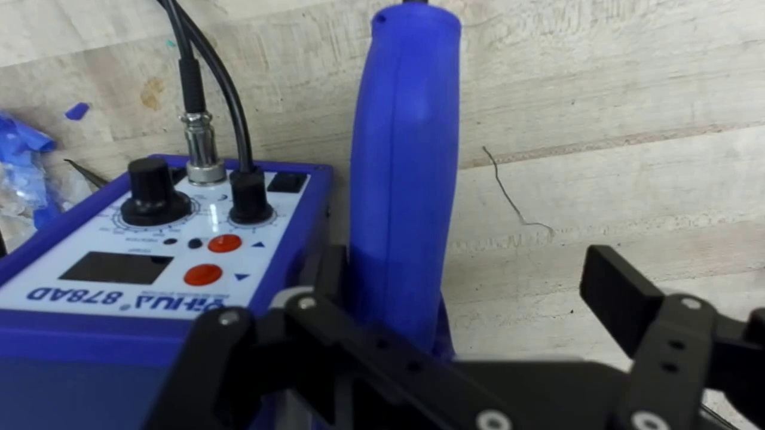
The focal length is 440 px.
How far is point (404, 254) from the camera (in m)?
0.15
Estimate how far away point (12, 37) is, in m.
0.22
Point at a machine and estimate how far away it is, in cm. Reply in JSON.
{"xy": [155, 335], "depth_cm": 12.1}
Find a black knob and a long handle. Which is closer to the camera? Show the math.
Black knob: at (150, 194), depth ≈ 17.3 cm
Long handle: at (403, 174), depth ≈ 14.1 cm
Compare the depths: 14.1 < 17.3
Closer to the camera: long handle
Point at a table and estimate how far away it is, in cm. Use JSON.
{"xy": [633, 191], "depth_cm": 24.1}
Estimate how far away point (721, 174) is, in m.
0.23
